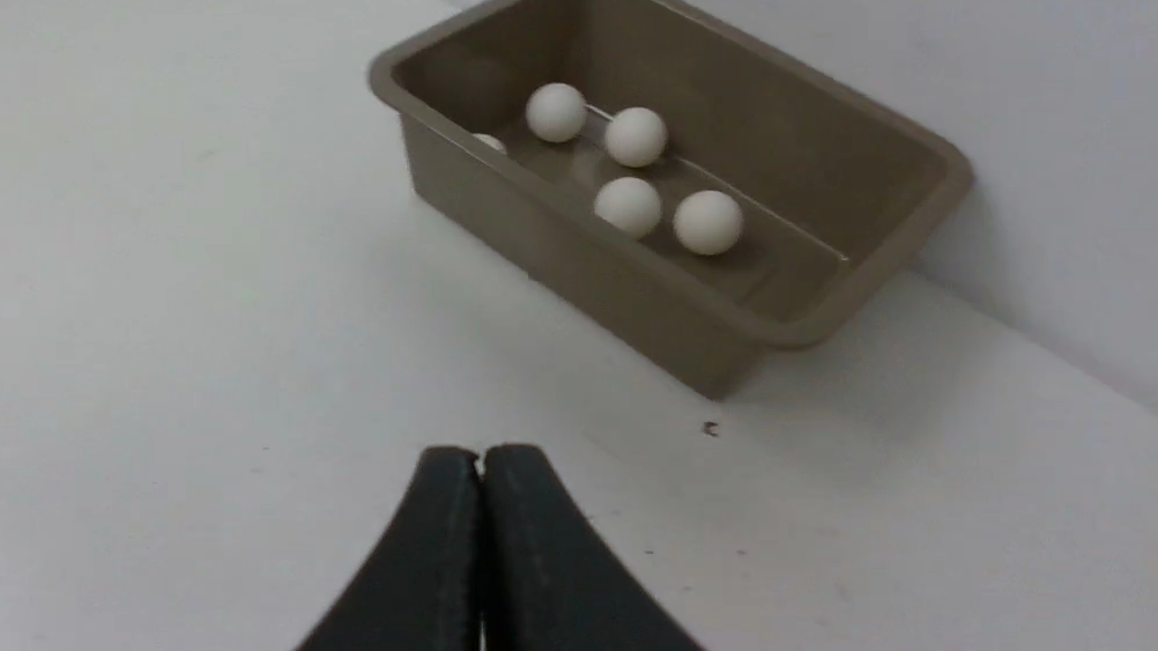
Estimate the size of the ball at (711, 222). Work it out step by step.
Real size ~ 4.1 cm
Edges: (673, 222), (742, 222)
Apparent size = 742 - 673 = 69 px
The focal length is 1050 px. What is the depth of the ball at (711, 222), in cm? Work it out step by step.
Distance = focal length * real size / apparent size = 1050 * 4.1 / 69 = 62.4 cm
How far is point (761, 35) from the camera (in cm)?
67.6
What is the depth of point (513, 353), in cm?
58.6
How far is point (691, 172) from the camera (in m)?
0.714
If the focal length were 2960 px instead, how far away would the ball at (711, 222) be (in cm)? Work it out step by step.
Distance = focal length * real size / apparent size = 2960 * 4.1 / 69 = 175.9 cm
